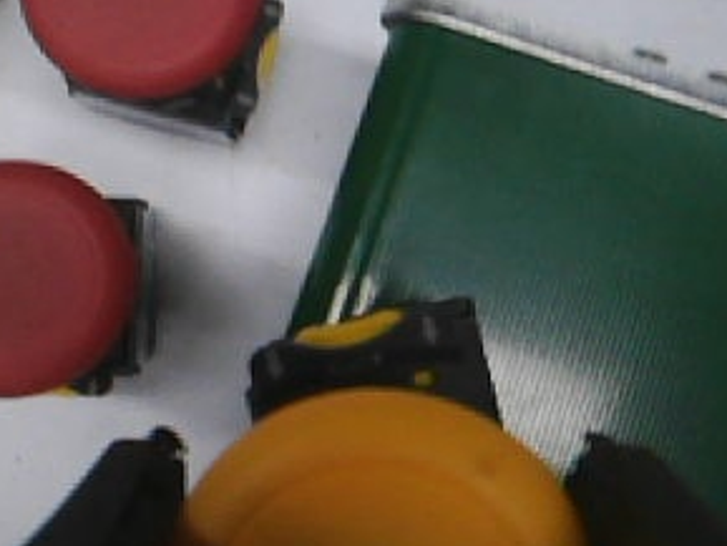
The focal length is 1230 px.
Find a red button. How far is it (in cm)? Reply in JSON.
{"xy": [8, 267], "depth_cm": 19.2}
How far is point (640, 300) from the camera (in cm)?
20.4
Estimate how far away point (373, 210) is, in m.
0.204
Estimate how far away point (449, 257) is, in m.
0.202
